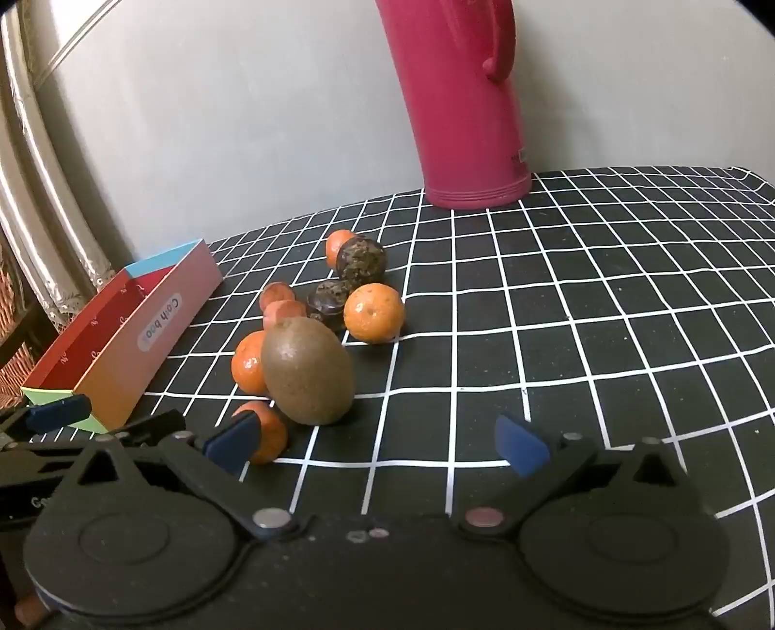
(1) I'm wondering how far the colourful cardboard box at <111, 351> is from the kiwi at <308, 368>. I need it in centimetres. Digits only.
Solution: 22.5
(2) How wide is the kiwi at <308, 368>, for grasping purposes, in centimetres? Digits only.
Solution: 4.6
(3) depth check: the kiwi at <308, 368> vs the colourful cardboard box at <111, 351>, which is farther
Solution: colourful cardboard box
